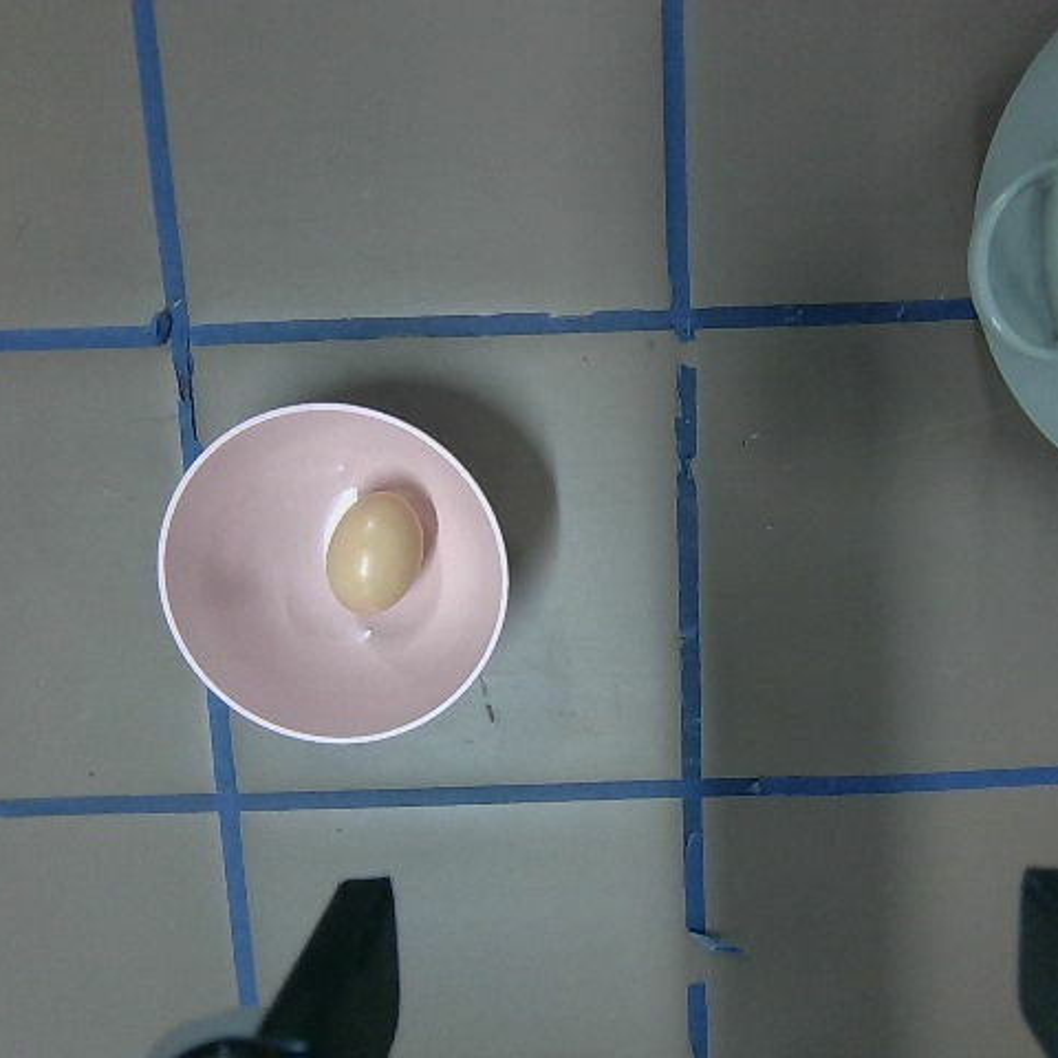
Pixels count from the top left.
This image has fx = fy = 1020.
When sorting by increasing size, is it an error if the bowl seen at (314, 671) comes earlier than the tan egg seen at (378, 541)?
[A] yes [B] no
-> A
Would it be a mistake to say the bowl seen at (314, 671) is smaller than the tan egg seen at (378, 541)?
[A] yes [B] no
-> A
